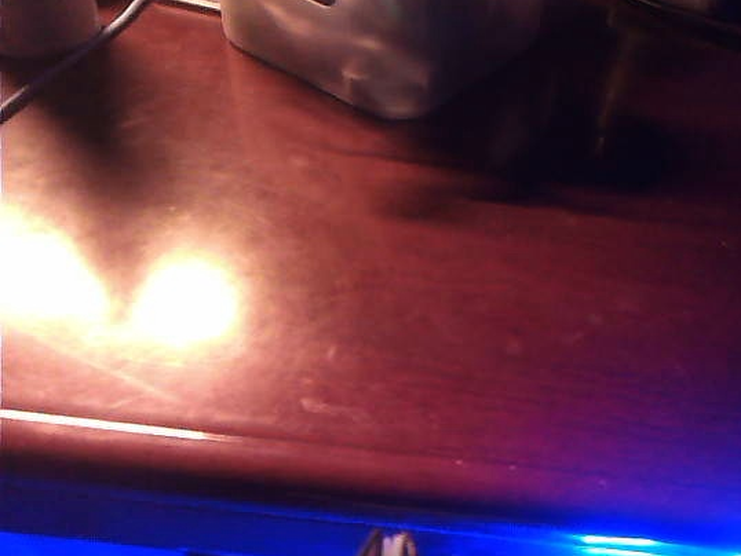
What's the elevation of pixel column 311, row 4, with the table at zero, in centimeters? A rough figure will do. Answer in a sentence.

Relative to the table, the height of pixel column 311, row 4 is 5 centimeters.

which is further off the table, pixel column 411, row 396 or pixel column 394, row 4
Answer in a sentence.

The one that's higher is pixel column 394, row 4.

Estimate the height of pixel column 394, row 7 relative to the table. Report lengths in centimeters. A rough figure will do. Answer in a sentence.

Measured up from the table, pixel column 394, row 7 is at 6 centimeters.

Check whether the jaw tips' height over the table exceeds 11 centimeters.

No

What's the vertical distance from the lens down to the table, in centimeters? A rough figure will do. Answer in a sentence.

The camera is 19 centimeters above the table.

